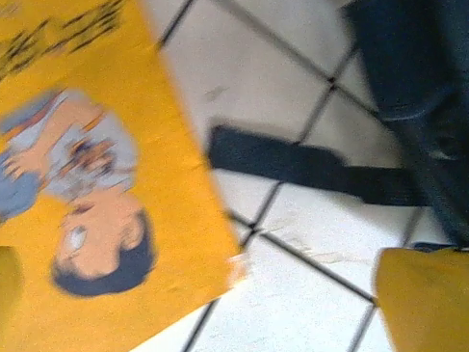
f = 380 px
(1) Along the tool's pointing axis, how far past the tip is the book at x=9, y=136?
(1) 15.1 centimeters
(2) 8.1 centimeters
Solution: 2
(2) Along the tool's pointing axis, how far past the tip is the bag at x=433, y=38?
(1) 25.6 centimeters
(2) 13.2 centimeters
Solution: 2
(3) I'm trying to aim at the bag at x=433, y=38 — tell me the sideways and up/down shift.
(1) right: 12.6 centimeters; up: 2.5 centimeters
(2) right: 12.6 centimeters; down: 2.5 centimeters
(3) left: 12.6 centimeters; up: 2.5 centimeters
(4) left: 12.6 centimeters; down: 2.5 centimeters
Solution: 1
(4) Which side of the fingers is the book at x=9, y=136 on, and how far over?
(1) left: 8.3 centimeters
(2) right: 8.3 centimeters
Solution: 1
